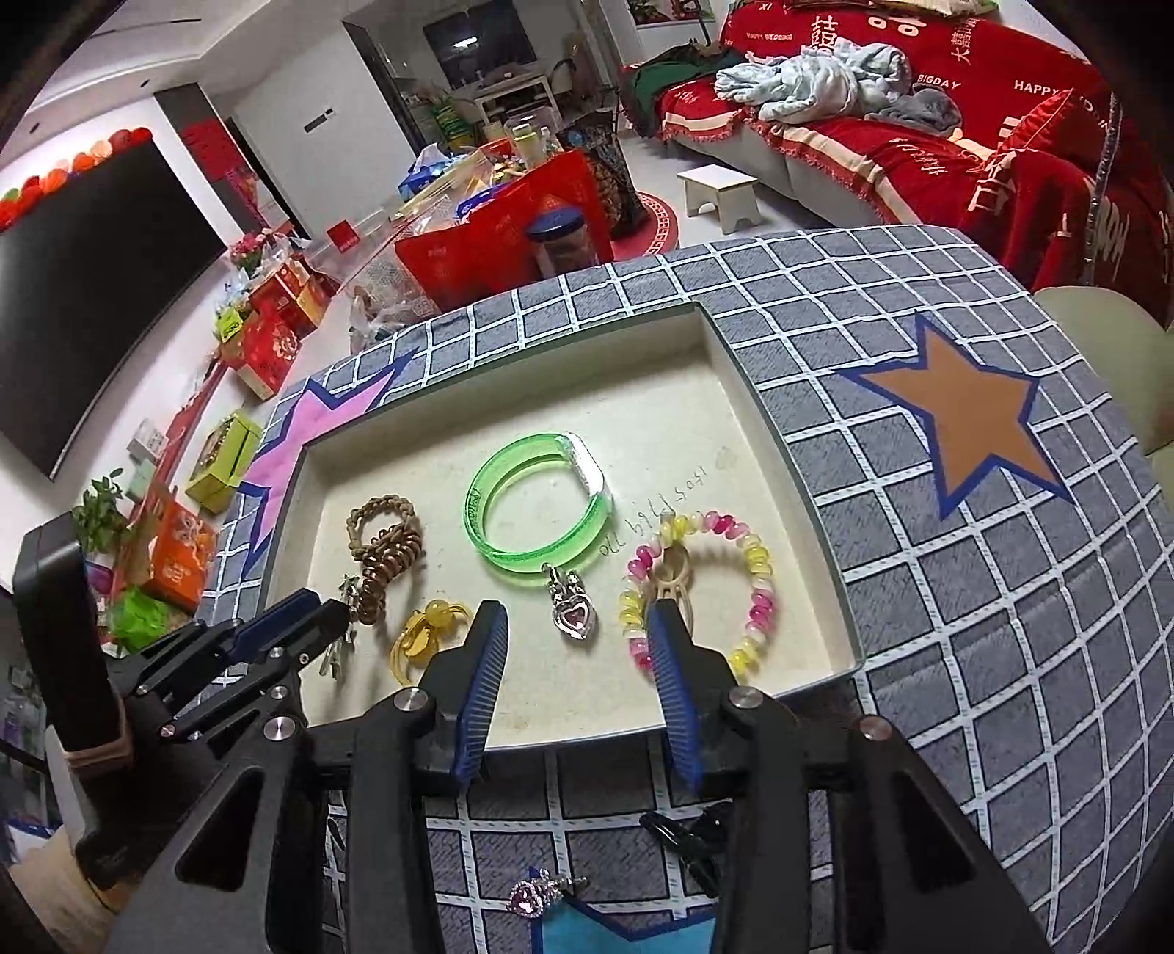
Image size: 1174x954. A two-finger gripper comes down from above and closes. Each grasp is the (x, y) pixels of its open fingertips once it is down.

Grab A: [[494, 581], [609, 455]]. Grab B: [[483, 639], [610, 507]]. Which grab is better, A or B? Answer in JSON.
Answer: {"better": "A", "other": "finger_hits_object"}

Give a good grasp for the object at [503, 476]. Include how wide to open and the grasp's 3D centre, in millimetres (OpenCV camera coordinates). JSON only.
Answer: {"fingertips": [[475, 572], [616, 460]], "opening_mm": 90, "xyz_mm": [-14, 7, 222]}

